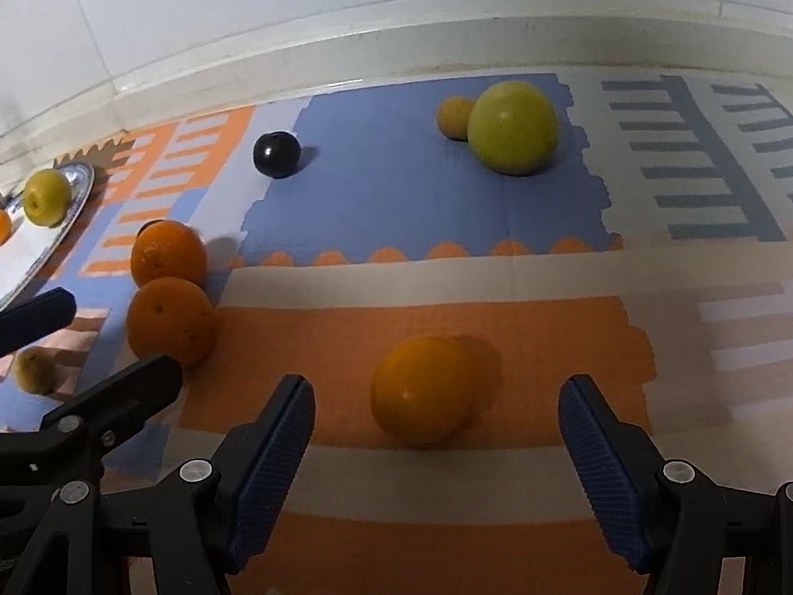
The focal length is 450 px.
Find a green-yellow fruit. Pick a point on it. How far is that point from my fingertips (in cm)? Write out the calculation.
Where the fingertips would meet: at (440, 383), depth ≈ 12.9 cm
Green-yellow fruit: at (512, 132), depth ≈ 21.5 cm
Forward = object depth - fingertip depth = 21.5 - 12.9 = 8.6 cm
Right of the fingertips ≈ 3.6 cm
Down from the fingertips ≈ -9.8 cm
Straight-line distance = sqrt(forward^2 + right^2 + down^2) = sqrt(8.6^2 + 3.6^2 + (-9.8)^2) = 13.5 cm
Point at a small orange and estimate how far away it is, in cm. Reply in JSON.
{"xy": [171, 318], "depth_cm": 15.8}
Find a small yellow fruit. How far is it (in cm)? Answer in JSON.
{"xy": [456, 110], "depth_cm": 25.4}
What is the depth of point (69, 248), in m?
0.259
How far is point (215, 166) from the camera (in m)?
0.293
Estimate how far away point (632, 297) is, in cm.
17.2
